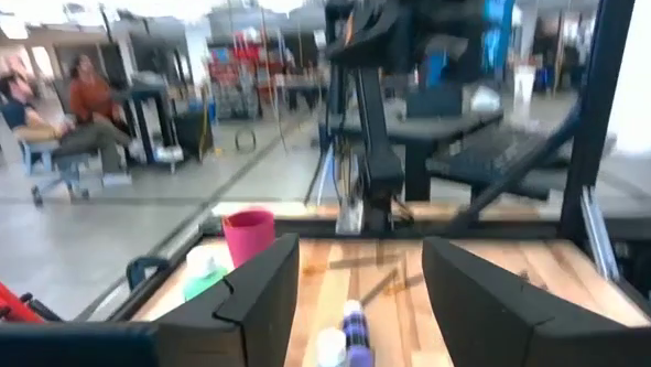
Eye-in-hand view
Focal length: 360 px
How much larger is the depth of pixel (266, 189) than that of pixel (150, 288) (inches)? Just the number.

110.7

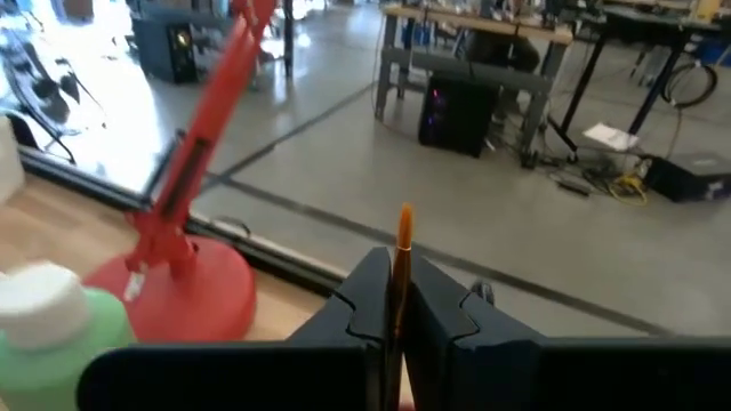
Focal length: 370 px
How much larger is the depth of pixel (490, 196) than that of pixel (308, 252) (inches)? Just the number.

20.9

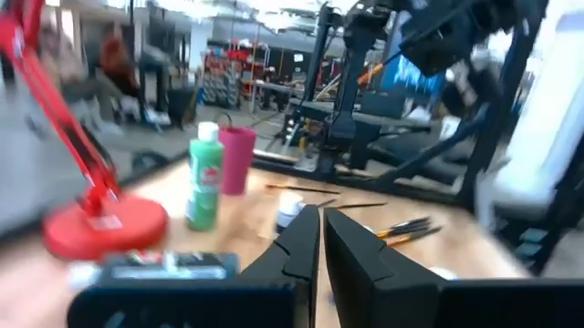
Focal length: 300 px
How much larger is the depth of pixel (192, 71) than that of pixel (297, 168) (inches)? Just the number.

119.2

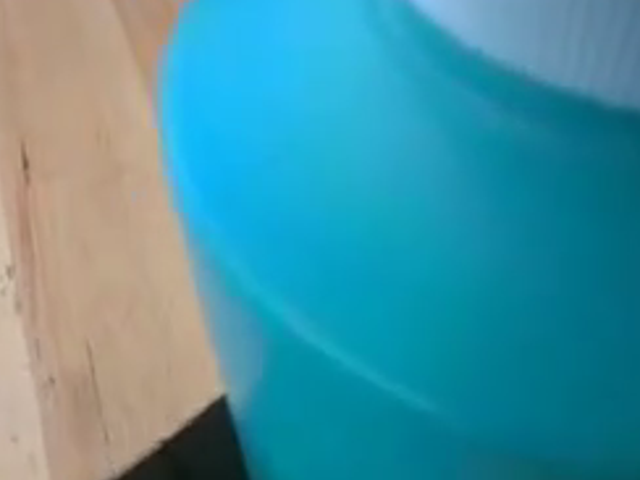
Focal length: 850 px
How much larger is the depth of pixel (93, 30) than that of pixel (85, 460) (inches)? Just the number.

3.8

